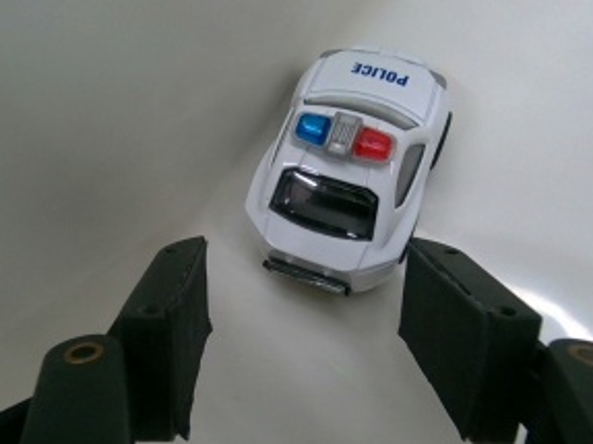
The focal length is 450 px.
Prompt: Hey, how wide's the little white police car? Tell me briefly.
Response: Around 3.9 centimeters across.

Prompt: Longest side of the little white police car — how long? Tell me briefly.
Response: That's around 6.3 centimeters.

Prompt: Say the depth of the little white police car. Tell me briefly.
Response: I'd say 11.0 centimeters.

